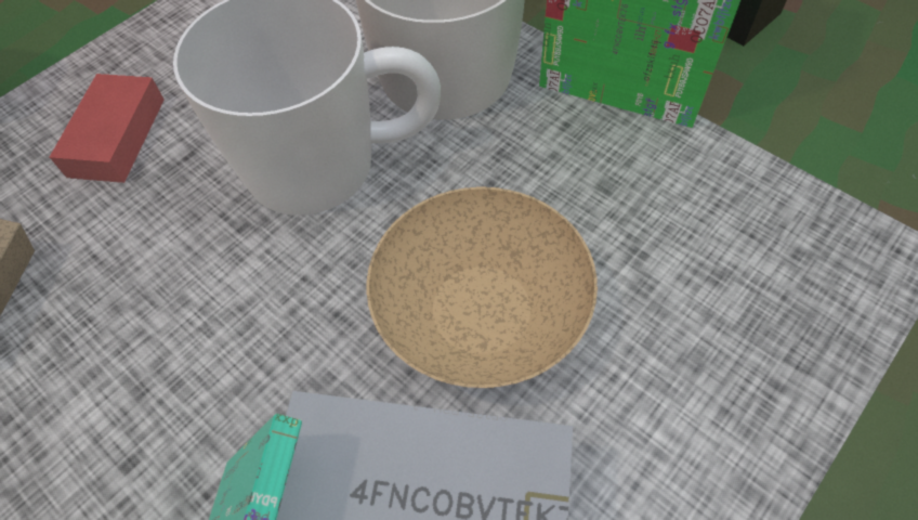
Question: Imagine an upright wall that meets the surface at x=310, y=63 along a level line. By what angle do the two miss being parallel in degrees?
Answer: 5 degrees

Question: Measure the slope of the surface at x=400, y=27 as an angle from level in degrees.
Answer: 90 degrees

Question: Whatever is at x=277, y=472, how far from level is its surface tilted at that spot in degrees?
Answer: 29 degrees

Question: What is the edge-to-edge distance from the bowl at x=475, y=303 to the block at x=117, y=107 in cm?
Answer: 13.8 cm

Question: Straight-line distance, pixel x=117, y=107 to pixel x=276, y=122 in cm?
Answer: 12.4 cm

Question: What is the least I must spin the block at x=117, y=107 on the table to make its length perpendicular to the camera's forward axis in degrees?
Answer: 83 degrees

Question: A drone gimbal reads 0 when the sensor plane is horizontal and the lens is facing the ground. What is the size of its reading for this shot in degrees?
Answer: 32 degrees

